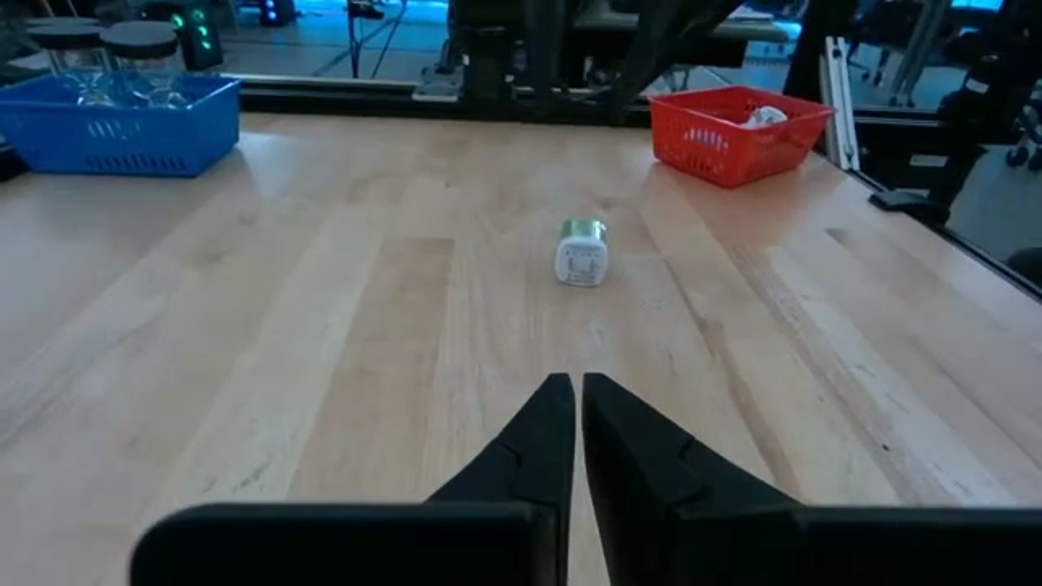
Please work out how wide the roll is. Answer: 31 mm
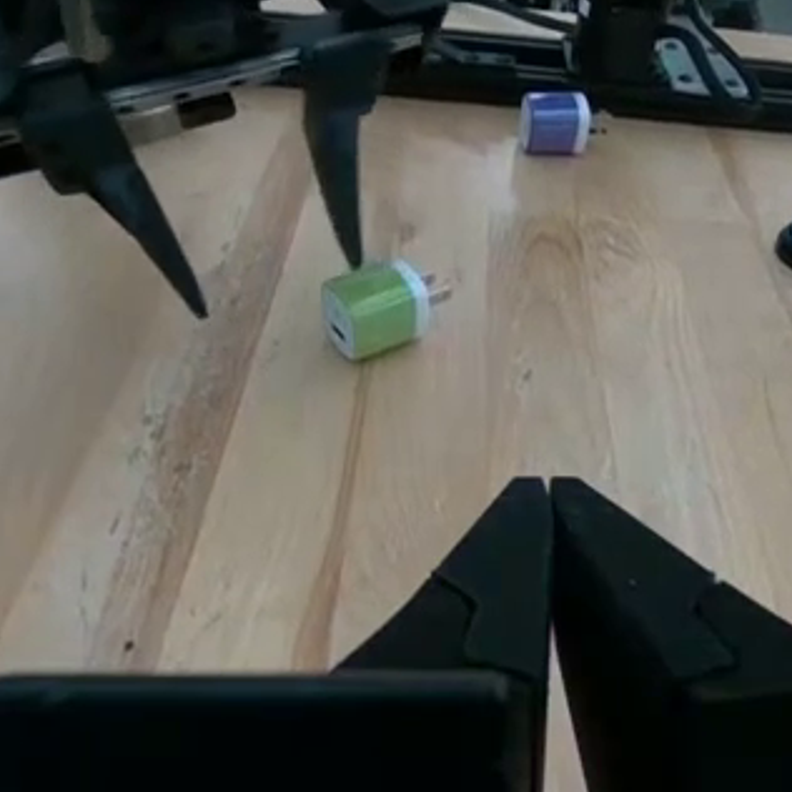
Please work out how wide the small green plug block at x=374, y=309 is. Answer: 46 mm
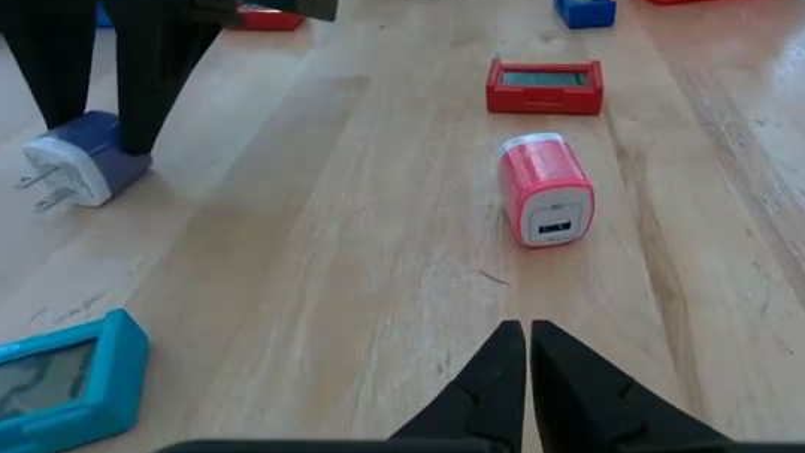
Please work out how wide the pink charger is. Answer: 30 mm
